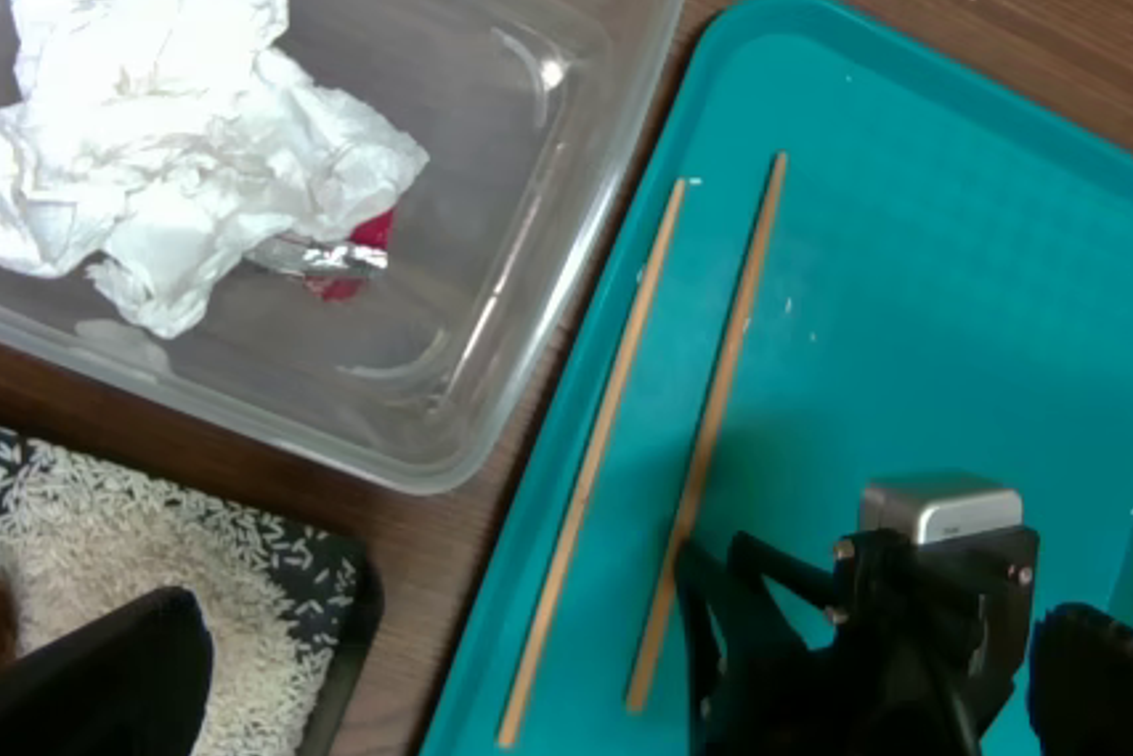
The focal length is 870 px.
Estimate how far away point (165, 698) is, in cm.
8.7
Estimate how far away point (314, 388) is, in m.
0.331
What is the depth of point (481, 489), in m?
0.347
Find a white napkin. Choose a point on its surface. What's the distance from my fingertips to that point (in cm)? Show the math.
Where the fingertips would meet: at (615, 637), depth ≈ 9.5 cm
White napkin: at (176, 152), depth ≈ 27.2 cm
Forward = object depth - fingertip depth = 27.2 - 9.5 = 17.7 cm
Right of the fingertips ≈ -14.1 cm
Down from the fingertips ≈ -9.1 cm
Straight-line distance = sqrt(forward^2 + right^2 + down^2) = sqrt(17.7^2 + (-14.1)^2 + (-9.1)^2) = 24.4 cm
